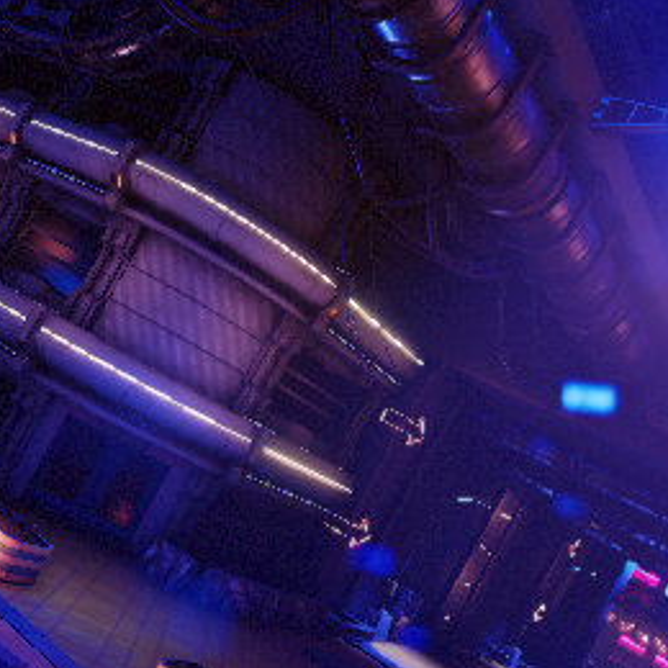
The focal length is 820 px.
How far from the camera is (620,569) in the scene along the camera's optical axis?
47835mm

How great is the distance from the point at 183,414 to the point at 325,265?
209 inches

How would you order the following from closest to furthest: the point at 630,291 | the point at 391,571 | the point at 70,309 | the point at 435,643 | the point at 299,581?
1. the point at 630,291
2. the point at 70,309
3. the point at 299,581
4. the point at 391,571
5. the point at 435,643

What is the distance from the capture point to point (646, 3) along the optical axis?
26.4m

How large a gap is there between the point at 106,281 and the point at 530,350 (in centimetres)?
1169

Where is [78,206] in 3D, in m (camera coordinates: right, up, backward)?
(-6.67, 3.08, -25.48)

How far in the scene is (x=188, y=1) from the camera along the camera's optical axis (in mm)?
20429

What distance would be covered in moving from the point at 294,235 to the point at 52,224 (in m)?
7.60

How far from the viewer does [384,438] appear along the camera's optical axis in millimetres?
26534

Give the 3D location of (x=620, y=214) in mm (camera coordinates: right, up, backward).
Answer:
(6040, 2456, -17476)

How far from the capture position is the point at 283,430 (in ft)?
81.3

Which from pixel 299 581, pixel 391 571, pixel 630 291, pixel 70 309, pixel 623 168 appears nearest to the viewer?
pixel 623 168

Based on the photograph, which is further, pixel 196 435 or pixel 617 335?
pixel 196 435

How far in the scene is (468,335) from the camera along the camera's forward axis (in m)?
26.1

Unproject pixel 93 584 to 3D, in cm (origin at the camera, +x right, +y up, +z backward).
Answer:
(-515, -551, -1831)

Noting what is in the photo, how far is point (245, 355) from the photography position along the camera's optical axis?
23.1 meters

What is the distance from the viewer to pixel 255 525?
25510 millimetres

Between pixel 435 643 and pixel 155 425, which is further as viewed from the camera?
pixel 435 643

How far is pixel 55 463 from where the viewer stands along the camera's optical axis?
22.6 meters

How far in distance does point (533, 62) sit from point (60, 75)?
18.7 metres

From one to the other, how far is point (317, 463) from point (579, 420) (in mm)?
7873

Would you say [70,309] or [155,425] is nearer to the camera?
[155,425]

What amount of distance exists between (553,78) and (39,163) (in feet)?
52.5
